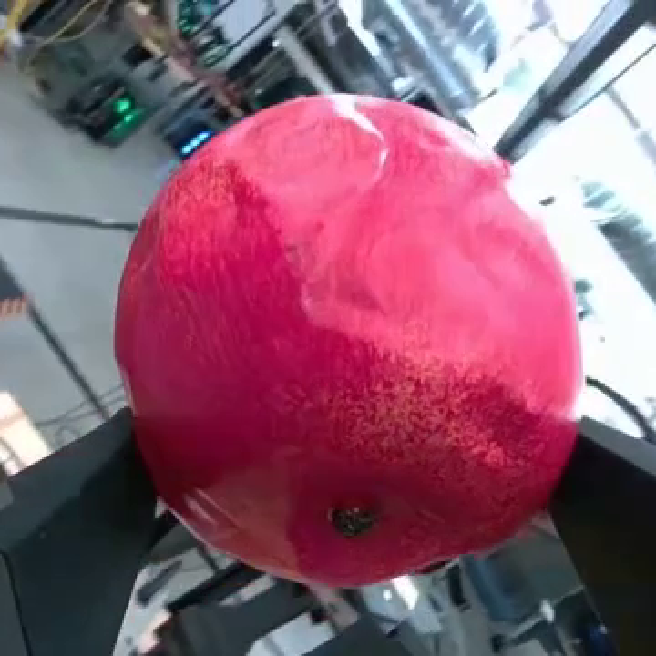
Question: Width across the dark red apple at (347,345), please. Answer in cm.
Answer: 6.5cm

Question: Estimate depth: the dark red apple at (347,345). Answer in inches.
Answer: 2.9in

